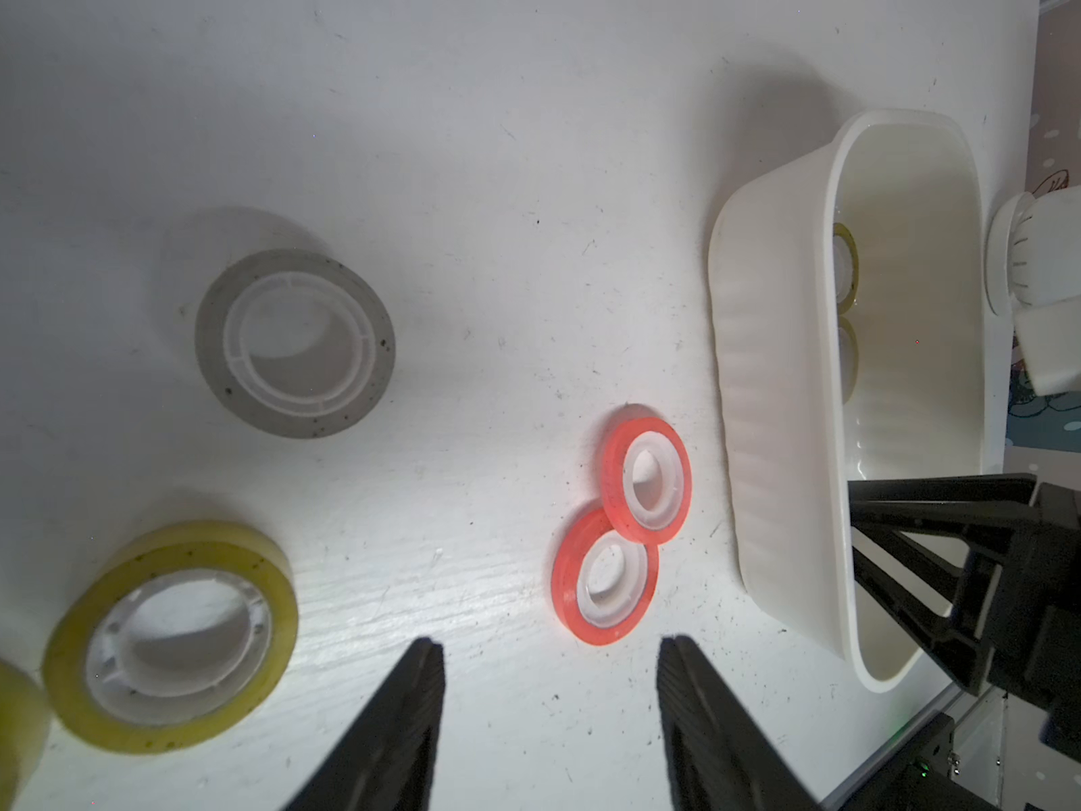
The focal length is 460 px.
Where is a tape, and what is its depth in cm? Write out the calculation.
Location: (150, 691)
Endpoints: (100, 575), (254, 708)
Apparent span = sqrt((254 - 100)^2 + (708 - 575)^2) = 203 px
Physical span ≈ 4.8 cm
Distance from the camera = focal length * physical span / apparent span = 460 * 4.8 / 203 = 10.9 cm
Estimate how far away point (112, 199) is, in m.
0.111
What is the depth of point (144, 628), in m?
0.119
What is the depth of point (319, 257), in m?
0.120
